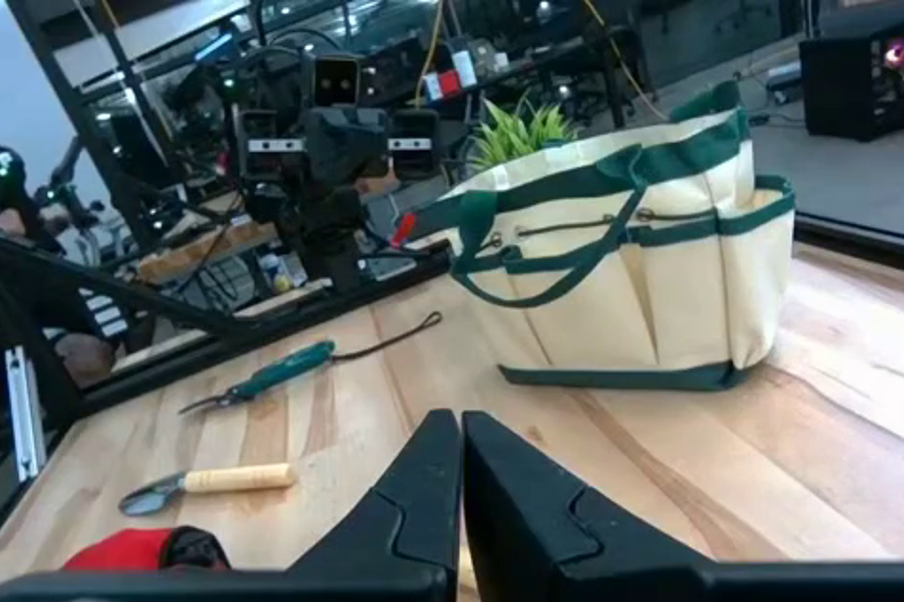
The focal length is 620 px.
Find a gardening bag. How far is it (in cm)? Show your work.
Position in the image: (623, 234)
Edge pixels: (480, 324), (792, 211)
Apparent size = √((792 − 480)² + (324 − 211)²) = 332 px
Real size ≈ 17.4 cm
Distance = focal length × real size / apparent size = 620 × 17.4 / 332 = 32.5 cm
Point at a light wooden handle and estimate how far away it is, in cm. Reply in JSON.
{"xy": [259, 475], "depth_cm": 44.5}
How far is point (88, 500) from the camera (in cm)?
53.0
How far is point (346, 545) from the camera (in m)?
0.06
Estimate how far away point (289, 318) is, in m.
0.72
